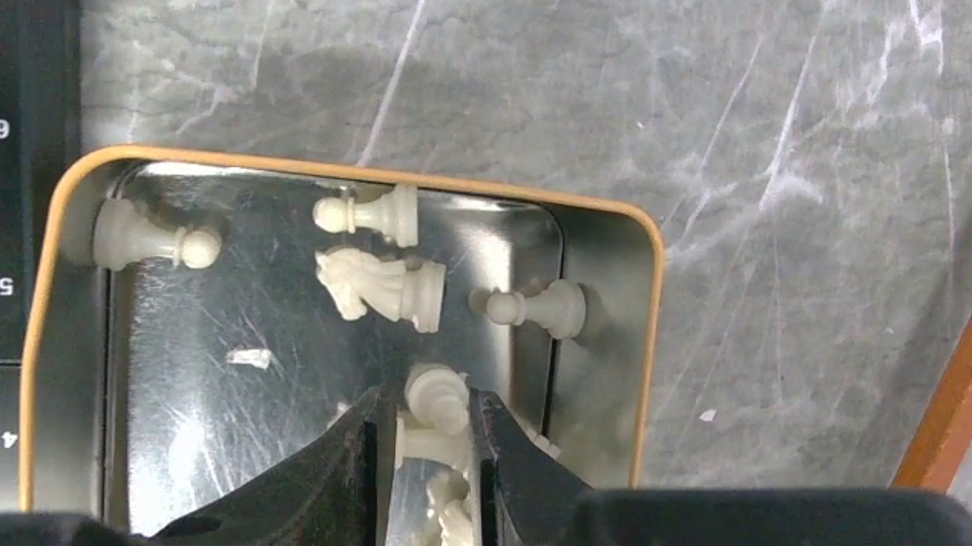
Query: What's the range from the camera to the small cream chessman at pixel (x=365, y=281), in inches?
Result: roughly 6.4 inches
Query: Should the hand be moved left or right to match up with the small cream chessman at pixel (x=365, y=281)?
Result: left
